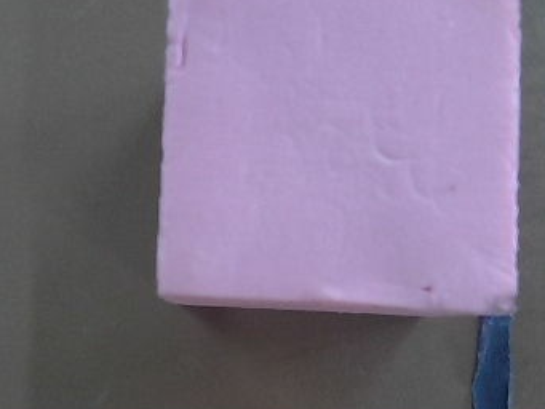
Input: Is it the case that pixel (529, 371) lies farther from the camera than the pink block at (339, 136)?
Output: yes
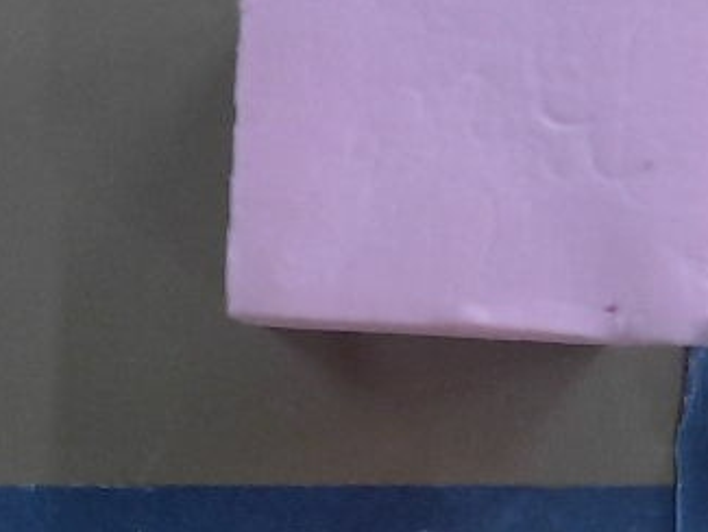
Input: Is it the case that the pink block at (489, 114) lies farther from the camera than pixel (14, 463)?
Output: no
